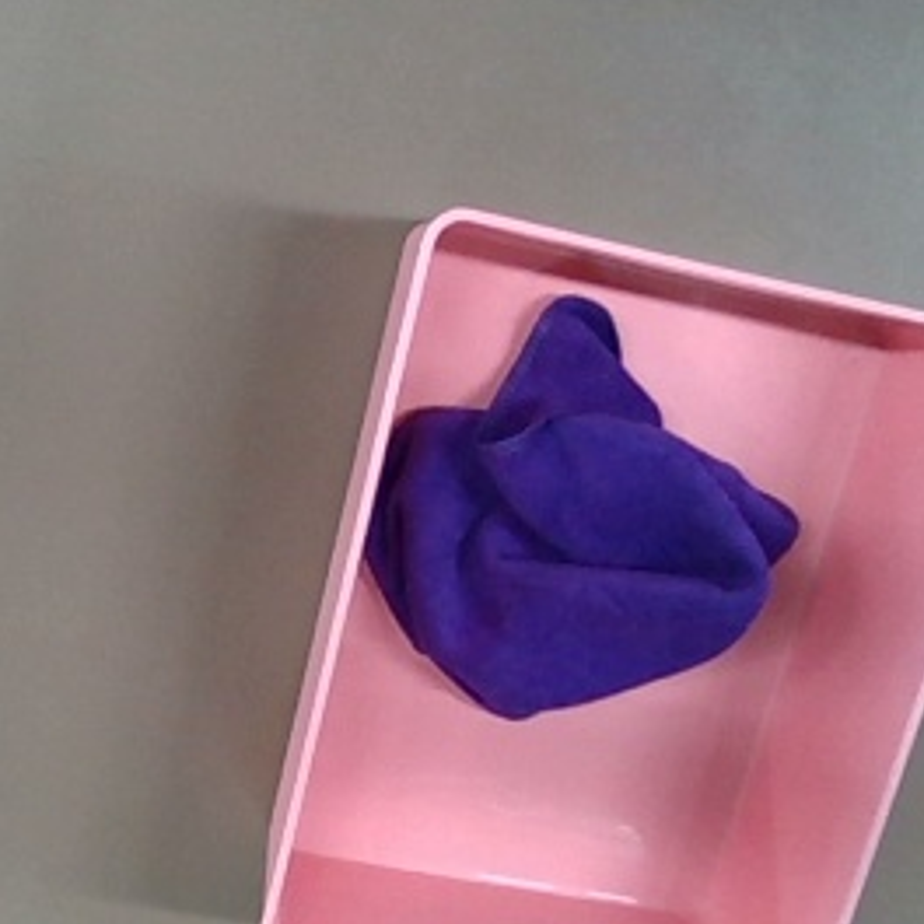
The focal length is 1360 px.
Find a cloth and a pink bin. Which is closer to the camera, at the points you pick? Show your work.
Cloth: pixel (565, 551), depth: about 57.5 cm
Pink bin: pixel (687, 820), depth: about 65.3 cm
Compare the depths: 57.5 < 65.3
Closer to the camera: cloth
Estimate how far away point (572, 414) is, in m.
0.576
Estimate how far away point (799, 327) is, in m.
0.599
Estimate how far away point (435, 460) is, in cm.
58.4
